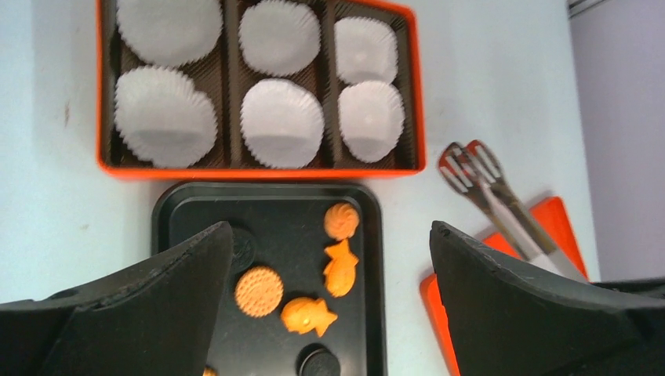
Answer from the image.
Must the end effector translate rightward to align with the orange box seen at x=231, y=168? True or false?
False.
From where this photo was taken, how far away is the orange box seen at x=231, y=168?
0.297 metres.
How far are the pincers' tips from the black tray seen at x=275, y=211?
0.225 metres.
How far ahead, along the approach direction, is the orange cookie seen at x=259, y=287 from the gripper fingers?
0.059 metres.
Which way is the orange cookie seen at x=259, y=287 from the gripper, left or right?
Left.
